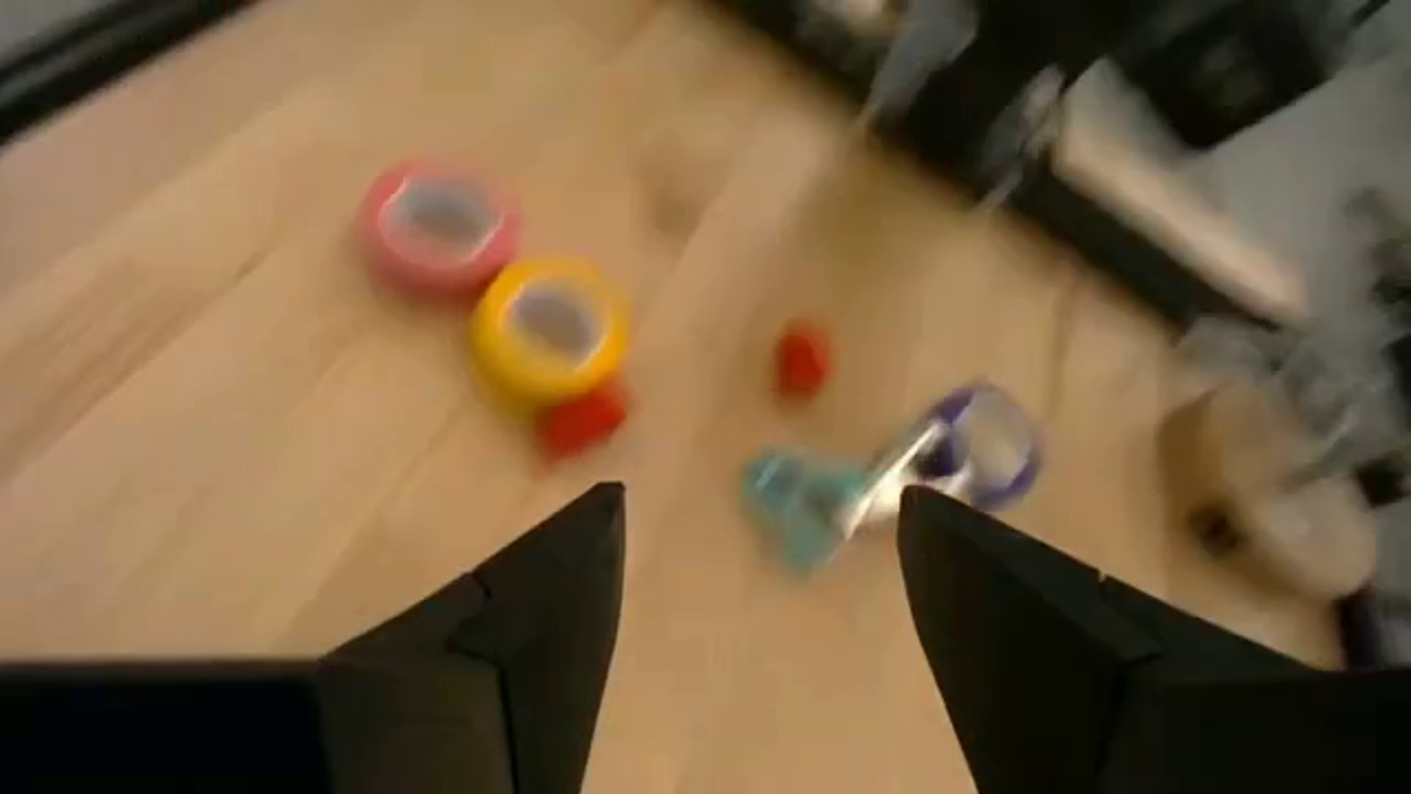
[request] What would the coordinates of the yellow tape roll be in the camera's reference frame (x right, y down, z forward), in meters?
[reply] (-0.066, -0.031, 0.303)
